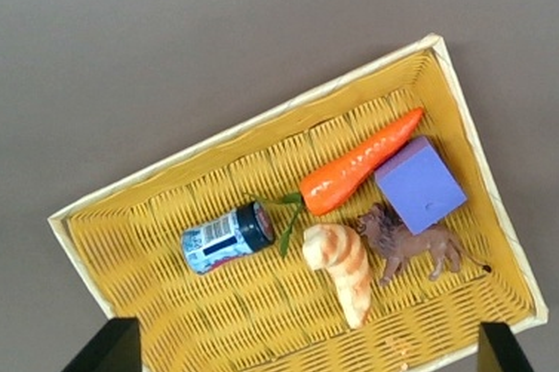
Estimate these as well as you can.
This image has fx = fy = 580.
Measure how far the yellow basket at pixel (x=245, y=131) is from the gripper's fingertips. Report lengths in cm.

35.5 centimeters

